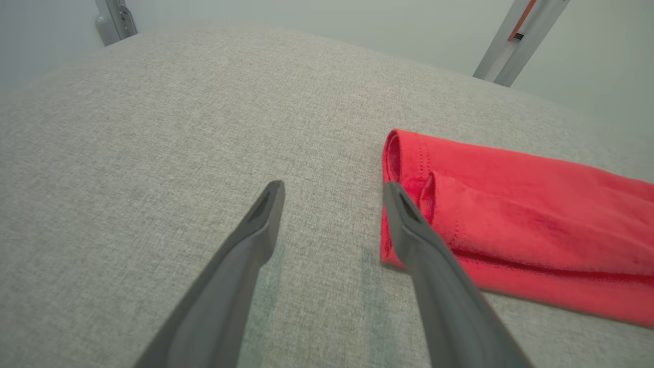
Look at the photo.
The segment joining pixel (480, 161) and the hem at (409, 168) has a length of 53mm.
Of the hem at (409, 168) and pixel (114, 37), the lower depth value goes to the hem at (409, 168).
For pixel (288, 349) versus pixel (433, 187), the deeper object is pixel (433, 187).
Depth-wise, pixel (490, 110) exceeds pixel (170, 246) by 135mm.
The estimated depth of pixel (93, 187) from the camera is 137mm.
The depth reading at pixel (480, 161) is 162mm.
